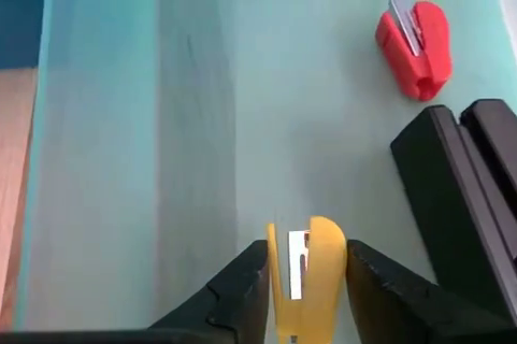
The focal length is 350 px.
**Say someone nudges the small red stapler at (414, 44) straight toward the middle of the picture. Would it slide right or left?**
Left

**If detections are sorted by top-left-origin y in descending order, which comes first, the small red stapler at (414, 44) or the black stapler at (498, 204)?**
The black stapler

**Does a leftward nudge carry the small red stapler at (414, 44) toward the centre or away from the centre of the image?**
Toward the centre

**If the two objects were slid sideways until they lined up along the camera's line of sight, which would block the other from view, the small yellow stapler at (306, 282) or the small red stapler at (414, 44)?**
The small yellow stapler

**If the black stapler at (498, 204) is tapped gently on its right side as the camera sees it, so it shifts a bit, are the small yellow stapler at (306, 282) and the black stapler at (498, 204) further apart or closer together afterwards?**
Closer together

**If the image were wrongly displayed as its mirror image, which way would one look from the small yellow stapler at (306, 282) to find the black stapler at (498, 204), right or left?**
Left

